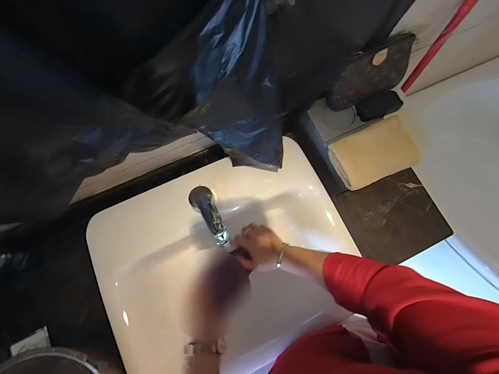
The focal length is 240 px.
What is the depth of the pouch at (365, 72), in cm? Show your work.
Endpoints: (325, 98), (410, 53)
True span ~ 22.5 cm
Apparent span = sqrt((410 - 325)**2 + (98 - 53)**2) = 96 px
Depth = focal length * true span / apparent span = 240 * 22.5 / 96 = 56.2 cm
